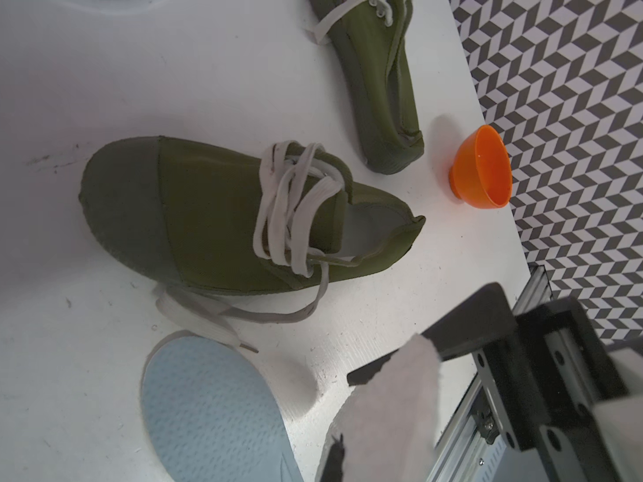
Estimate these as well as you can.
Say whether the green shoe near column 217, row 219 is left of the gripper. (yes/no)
yes
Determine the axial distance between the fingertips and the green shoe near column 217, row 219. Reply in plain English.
11.1 cm.
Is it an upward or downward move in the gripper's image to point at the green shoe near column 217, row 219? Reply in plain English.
Up, toward the green shoe near column 217, row 219.
